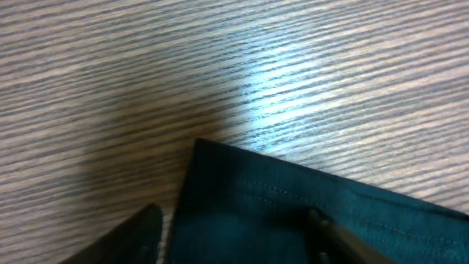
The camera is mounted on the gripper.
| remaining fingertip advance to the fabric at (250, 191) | 0.018 m |
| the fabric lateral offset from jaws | Right: 0.008 m |
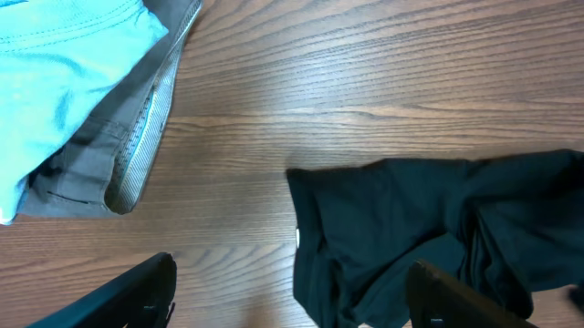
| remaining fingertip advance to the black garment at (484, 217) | 0.200 m |
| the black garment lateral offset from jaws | Right: 0.214 m |
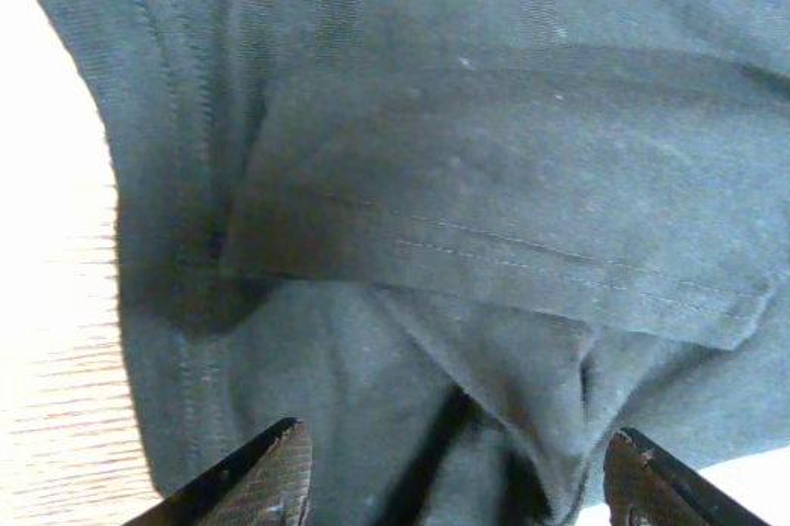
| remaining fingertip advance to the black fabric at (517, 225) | 0.062 m |
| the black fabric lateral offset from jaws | Right: 0.017 m |
